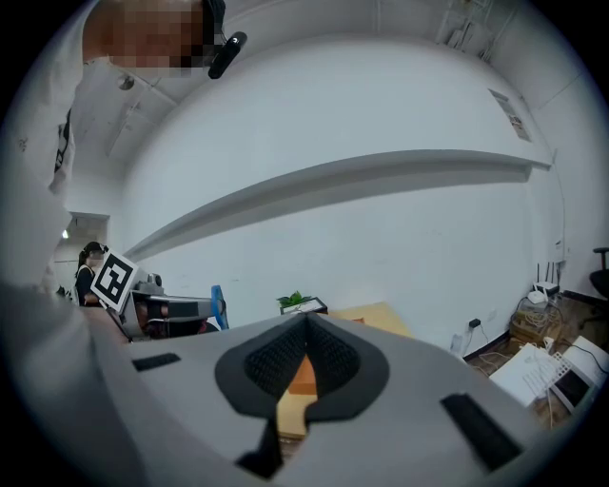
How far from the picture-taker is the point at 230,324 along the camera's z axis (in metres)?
0.950

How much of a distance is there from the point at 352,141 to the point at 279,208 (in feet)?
1.789

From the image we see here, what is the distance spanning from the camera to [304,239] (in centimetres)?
81.5

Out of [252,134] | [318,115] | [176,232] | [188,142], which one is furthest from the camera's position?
[176,232]

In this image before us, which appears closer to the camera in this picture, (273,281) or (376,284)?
(376,284)

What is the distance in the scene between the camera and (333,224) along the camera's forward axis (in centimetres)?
77.8

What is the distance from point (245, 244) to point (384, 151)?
958mm

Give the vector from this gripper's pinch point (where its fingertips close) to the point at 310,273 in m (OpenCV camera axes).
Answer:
(0.035, 0.121, 0.703)

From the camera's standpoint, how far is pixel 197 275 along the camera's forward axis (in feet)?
3.344

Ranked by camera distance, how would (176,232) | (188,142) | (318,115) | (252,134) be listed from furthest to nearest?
(176,232) > (188,142) > (252,134) > (318,115)

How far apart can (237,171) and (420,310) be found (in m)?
1.338

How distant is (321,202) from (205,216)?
89.0 cm

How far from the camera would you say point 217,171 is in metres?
0.764

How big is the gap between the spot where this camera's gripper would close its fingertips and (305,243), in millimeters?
708

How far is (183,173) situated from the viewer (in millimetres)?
854

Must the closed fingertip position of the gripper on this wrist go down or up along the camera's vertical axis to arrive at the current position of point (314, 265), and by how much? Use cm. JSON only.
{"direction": "down", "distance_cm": 7.6}

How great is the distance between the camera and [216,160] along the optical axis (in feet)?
2.525

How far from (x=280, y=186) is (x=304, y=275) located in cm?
53.5

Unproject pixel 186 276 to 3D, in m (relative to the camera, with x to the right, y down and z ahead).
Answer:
(-1.066, 0.297, 1.054)

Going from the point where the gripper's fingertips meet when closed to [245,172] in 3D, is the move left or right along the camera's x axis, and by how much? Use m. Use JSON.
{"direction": "left", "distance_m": 0.331}

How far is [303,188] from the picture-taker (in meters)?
0.812

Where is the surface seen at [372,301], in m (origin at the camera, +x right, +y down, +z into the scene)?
(0.374, 0.326, 0.732)

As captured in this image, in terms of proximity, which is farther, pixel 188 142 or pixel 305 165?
pixel 188 142

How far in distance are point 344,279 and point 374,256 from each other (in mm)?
204

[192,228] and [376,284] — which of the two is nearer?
[376,284]

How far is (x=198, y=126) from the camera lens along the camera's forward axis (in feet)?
2.756

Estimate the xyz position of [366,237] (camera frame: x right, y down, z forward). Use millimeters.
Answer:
(330, -32, 741)
